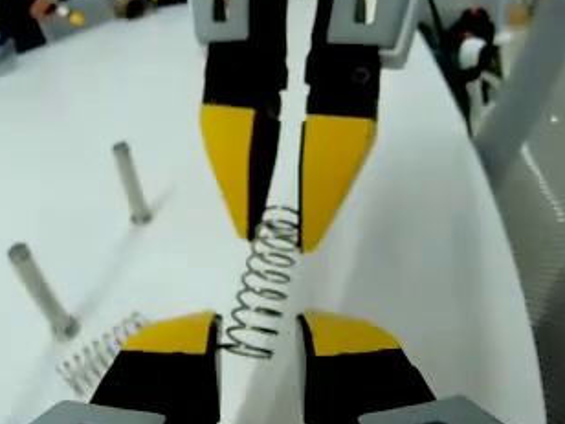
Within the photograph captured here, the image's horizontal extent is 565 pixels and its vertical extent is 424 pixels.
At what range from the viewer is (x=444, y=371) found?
6.11 inches

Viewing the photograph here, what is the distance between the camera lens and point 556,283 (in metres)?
0.194

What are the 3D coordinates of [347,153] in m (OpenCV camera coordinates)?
(0.019, -0.017, 0.114)

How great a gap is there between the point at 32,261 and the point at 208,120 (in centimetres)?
10.7

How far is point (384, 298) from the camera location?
0.195m

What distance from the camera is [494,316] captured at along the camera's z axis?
17.4cm

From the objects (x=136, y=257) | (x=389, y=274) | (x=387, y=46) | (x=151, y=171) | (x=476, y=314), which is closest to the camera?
(x=387, y=46)

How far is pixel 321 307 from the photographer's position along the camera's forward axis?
194 mm

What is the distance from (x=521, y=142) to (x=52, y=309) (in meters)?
0.339

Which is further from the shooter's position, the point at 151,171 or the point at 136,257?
the point at 151,171

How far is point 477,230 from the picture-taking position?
0.226 meters

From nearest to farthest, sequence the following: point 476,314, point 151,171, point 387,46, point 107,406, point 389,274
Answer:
point 107,406
point 387,46
point 476,314
point 389,274
point 151,171

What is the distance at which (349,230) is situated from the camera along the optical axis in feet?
0.792

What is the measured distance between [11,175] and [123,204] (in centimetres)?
15.9

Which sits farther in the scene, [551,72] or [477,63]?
[477,63]

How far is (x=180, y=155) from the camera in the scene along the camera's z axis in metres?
0.337

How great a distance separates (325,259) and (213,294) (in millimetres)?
65

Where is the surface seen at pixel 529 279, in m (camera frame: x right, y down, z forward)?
(0.162, 0.053, 0.218)

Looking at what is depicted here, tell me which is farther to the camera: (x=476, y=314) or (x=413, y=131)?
(x=413, y=131)

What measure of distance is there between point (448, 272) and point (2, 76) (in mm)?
995

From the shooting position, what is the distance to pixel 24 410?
138 mm

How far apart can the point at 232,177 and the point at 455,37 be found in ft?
3.465

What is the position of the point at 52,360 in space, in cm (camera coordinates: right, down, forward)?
(-11.3, 8.3, 16.4)
